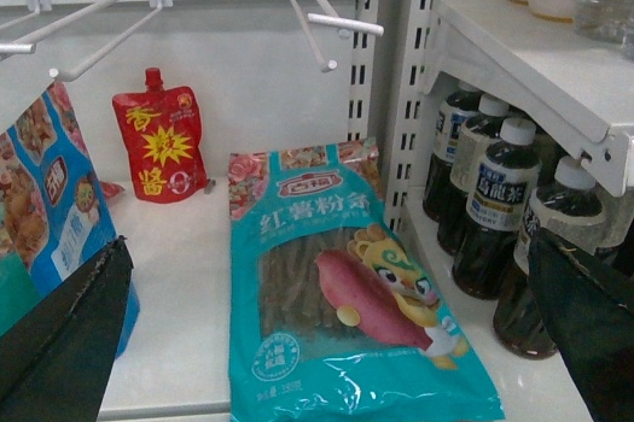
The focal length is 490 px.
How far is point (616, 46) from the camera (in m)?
0.399
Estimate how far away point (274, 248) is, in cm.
50.6
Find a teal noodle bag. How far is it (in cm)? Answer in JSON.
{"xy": [348, 338], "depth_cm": 39.1}
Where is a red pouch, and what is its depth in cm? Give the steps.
Location: (160, 124)
Edges: (125, 144), (201, 125)
Size in pixels = sqrt((201 - 125)^2 + (144 - 125)^2) = 78 px
Physical size ≈ 9.5 cm
Depth = focal length * physical size / size in pixels = 490 * 9.5 / 78 = 59.7 cm
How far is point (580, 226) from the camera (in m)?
0.402
